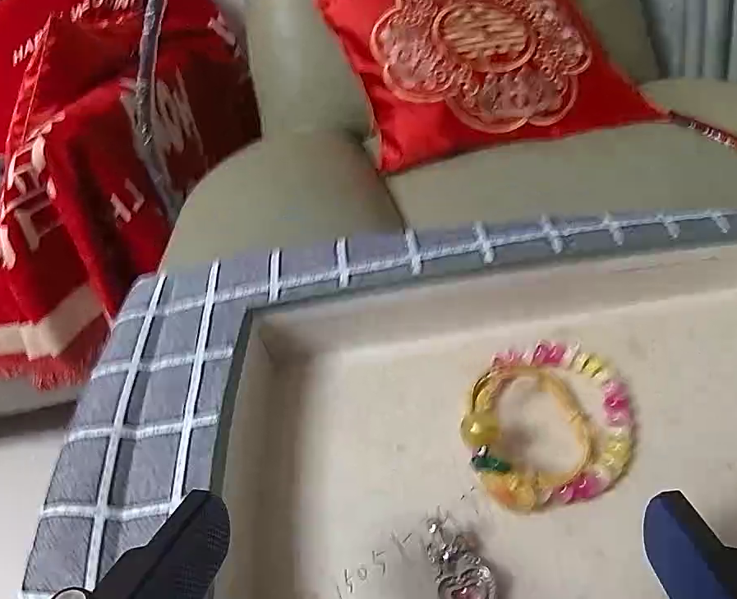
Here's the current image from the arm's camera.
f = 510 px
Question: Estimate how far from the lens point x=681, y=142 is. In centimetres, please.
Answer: The range from the camera to point x=681, y=142 is 53.6 cm.

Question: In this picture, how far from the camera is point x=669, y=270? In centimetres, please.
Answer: Point x=669, y=270 appears at a camera distance of 20.6 cm.

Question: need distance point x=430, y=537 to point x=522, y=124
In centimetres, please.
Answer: The real-world distance between point x=430, y=537 and point x=522, y=124 is approximately 57.9 cm.

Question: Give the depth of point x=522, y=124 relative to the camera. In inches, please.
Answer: Point x=522, y=124 sits 24.0 in from the camera.

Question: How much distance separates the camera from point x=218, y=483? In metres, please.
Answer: In camera coordinates, point x=218, y=483 has a depth of 0.149 m.

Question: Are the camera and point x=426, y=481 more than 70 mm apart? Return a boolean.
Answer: True

